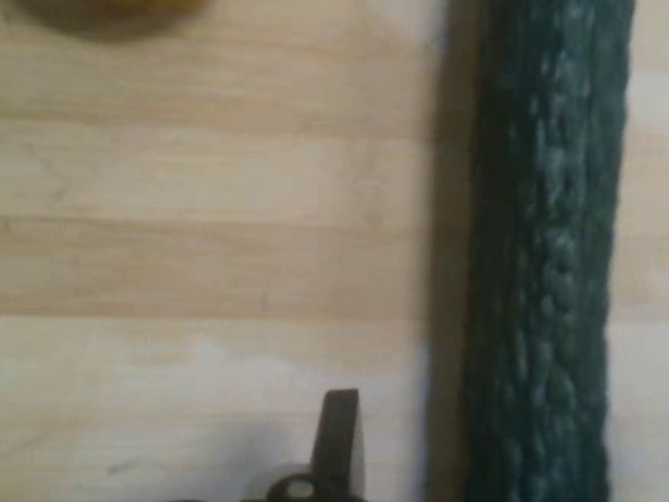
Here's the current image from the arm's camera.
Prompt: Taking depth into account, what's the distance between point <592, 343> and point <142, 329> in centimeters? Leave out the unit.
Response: 10.7

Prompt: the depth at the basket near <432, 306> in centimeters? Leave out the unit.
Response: Not in the image.

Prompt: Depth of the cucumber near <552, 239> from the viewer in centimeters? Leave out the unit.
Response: 20.8

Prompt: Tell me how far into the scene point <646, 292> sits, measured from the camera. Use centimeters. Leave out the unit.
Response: 24.5

